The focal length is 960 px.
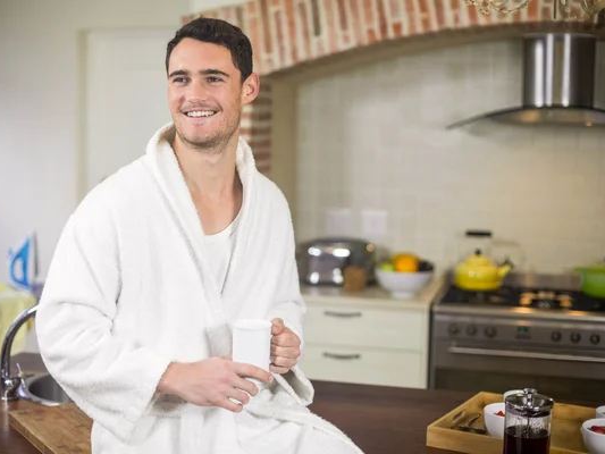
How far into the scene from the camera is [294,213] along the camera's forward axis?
518 cm

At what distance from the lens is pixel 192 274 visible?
2204mm

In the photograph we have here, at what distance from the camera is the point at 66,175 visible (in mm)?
5481

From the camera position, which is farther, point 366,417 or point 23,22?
point 23,22

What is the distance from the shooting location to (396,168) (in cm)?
504

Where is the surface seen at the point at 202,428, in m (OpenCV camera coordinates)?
(-0.23, 0.46, 2.20)

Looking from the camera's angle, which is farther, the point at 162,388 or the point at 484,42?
the point at 484,42

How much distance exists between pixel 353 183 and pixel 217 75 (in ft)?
9.62

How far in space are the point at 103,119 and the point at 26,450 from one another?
3176 millimetres

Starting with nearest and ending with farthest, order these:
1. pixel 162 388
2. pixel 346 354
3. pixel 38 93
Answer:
1. pixel 162 388
2. pixel 346 354
3. pixel 38 93

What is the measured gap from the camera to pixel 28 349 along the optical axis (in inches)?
223

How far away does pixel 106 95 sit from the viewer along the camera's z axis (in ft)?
17.3

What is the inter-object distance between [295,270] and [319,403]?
40 cm

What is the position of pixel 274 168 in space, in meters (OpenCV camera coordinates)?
(-0.14, -0.30, 4.85)

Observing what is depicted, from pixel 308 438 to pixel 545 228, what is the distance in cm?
293

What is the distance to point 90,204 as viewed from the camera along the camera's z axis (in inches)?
84.8

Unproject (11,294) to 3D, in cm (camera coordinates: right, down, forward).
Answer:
(-139, 32, 457)

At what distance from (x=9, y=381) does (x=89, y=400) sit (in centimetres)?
71

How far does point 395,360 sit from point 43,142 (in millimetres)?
2506

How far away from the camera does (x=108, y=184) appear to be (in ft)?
7.26

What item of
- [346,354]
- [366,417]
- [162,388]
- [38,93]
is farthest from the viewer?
[38,93]

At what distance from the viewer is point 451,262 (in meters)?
5.01

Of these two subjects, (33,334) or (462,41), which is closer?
(462,41)
